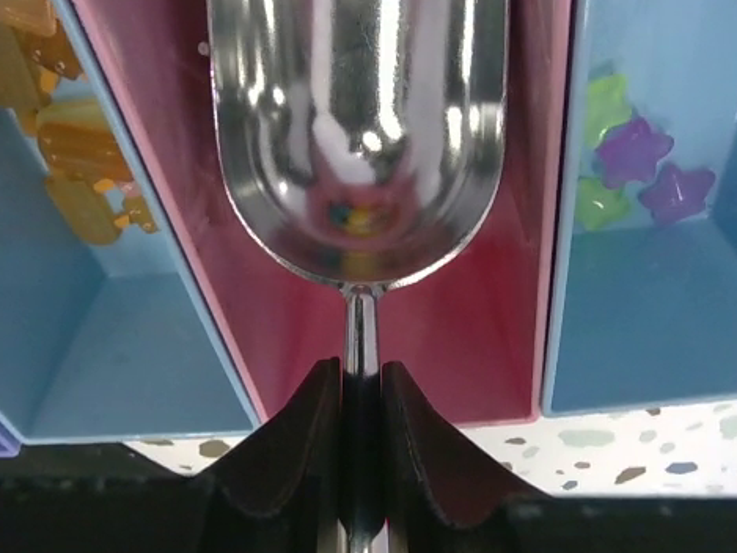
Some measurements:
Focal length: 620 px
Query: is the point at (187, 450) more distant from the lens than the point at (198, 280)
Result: yes
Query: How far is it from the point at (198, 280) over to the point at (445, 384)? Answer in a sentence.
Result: The distance from the point at (198, 280) to the point at (445, 384) is 0.075 metres.
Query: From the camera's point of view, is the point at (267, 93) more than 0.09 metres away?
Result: yes
